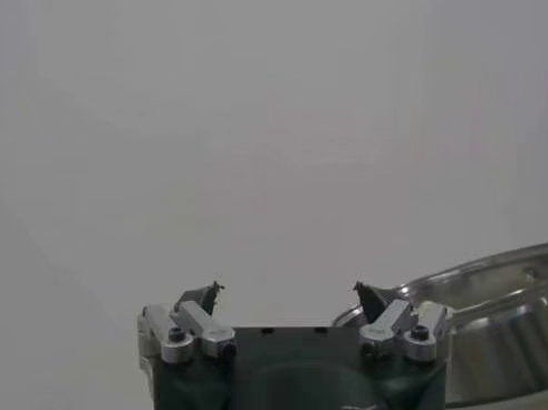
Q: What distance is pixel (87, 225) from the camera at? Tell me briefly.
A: Depth: 67.7 cm.
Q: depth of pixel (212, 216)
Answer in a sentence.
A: I'd estimate 72.6 cm.
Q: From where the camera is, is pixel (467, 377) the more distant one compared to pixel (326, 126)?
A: No.
